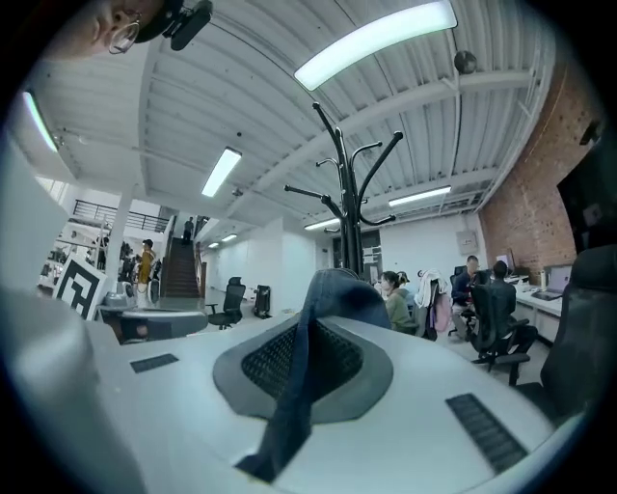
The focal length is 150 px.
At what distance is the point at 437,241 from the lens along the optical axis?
10.047ft

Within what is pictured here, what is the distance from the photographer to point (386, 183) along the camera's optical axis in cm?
249.0

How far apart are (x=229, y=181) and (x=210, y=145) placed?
2.764ft

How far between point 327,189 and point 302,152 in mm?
1174

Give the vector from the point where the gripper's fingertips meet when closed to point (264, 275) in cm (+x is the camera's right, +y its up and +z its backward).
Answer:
(-121.5, -80.3, -382.2)

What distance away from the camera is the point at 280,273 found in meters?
3.56

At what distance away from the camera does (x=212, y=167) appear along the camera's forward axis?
1.94m

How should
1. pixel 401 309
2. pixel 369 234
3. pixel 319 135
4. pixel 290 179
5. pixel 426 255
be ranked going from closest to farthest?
pixel 401 309, pixel 319 135, pixel 290 179, pixel 426 255, pixel 369 234

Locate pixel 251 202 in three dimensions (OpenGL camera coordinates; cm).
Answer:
(-131.5, 98.7, -314.6)

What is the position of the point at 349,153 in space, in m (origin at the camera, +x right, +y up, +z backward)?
(0.594, 1.312, -1.850)

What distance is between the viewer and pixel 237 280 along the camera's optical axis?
253.2 cm

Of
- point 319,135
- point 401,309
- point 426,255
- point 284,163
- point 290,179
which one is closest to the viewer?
point 401,309

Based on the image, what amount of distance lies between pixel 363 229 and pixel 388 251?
1.01 metres

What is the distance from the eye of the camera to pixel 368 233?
432.5 centimetres

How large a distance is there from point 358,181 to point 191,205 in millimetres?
3727

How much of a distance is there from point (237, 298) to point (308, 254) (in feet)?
7.85

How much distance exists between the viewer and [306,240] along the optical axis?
14.131 feet

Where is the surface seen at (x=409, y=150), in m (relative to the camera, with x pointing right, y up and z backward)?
(1.451, 1.365, -1.617)

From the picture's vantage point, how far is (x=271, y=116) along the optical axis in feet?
4.16

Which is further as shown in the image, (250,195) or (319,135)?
(250,195)

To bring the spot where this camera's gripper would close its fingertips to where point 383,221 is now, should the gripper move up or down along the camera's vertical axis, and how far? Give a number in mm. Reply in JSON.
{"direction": "up", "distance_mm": 120}

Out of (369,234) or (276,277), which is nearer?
(276,277)

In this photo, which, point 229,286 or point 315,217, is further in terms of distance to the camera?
point 315,217

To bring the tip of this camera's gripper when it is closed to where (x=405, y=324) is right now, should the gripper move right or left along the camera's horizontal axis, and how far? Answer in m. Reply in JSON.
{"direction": "right", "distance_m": 1.007}

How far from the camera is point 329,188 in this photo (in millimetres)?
2742

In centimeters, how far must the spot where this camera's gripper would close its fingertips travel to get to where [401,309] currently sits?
169.2

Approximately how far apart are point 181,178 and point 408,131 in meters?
3.69
